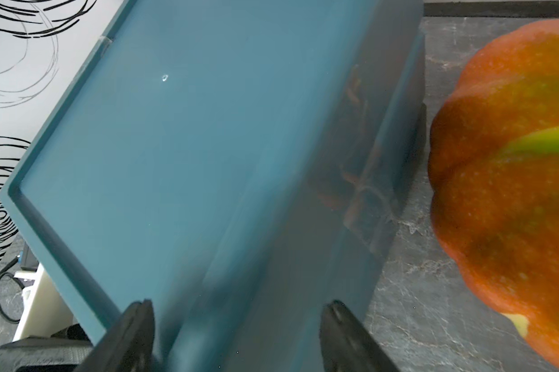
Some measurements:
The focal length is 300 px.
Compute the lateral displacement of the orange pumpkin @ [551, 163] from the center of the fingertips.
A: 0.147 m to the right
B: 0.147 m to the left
A

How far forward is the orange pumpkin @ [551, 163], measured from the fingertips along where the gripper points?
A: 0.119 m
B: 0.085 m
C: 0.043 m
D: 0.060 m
D

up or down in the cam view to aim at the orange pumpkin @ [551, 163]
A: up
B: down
A

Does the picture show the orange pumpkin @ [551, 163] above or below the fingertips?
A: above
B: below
A

